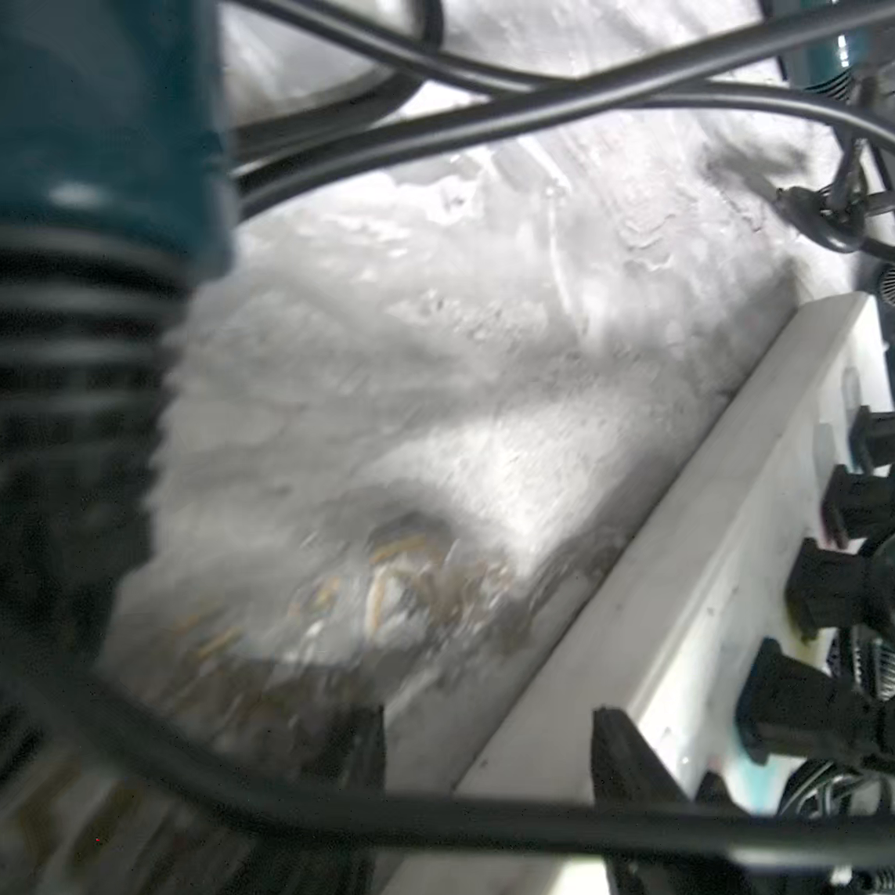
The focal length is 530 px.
Right now, the black plug near x=889, y=435 is 206 millimeters from the gripper tips.
